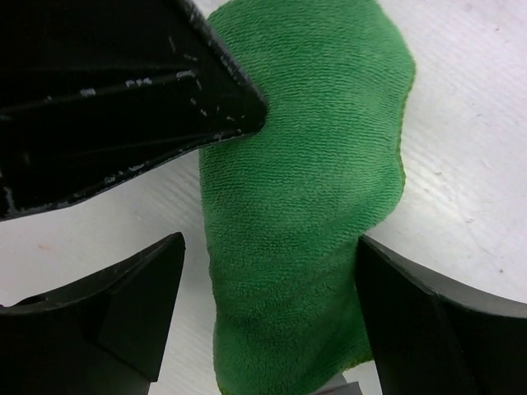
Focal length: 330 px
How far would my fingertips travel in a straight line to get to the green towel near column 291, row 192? The gap is 43 millimeters.
